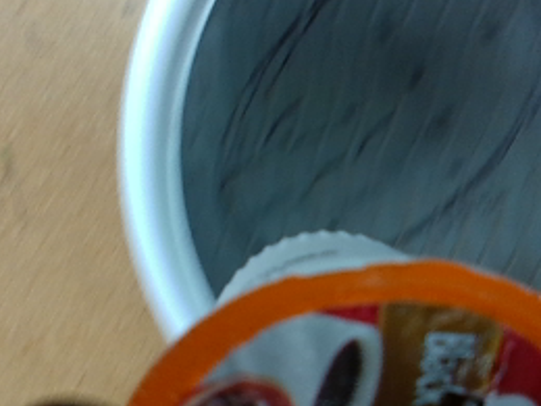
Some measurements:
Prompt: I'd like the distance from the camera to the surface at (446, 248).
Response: 216 mm

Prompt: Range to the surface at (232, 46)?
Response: 193 mm

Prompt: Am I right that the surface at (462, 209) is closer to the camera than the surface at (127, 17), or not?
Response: yes

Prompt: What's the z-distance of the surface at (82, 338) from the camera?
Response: 474 mm

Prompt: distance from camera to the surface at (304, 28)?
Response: 188 mm

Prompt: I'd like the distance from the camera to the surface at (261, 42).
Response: 192 mm

